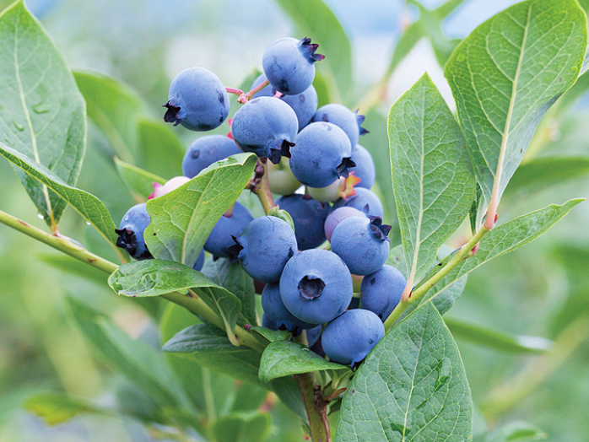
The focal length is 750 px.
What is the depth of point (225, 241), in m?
0.175
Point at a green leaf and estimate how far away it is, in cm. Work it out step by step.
Position in the image: (427, 173)
Opposite edges: (424, 75), (429, 269)
Apparent size = sqrt((429 - 424)^2 + (269 - 75)^2) = 194 px
Real size: about 4.3 cm
Distance = focal length * real size / apparent size = 750 * 4.3 / 194 = 16.6 cm
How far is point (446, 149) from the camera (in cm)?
16.5
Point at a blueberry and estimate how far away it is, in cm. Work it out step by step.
Position in the image: (316, 286)
Opposite edges: (308, 250), (324, 322)
Apparent size = sqrt((324 - 308)^2 + (322 - 250)^2) = 74 px
Real size: about 1.6 cm
Distance = focal length * real size / apparent size = 750 * 1.6 / 74 = 16.2 cm
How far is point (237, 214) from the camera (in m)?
0.177
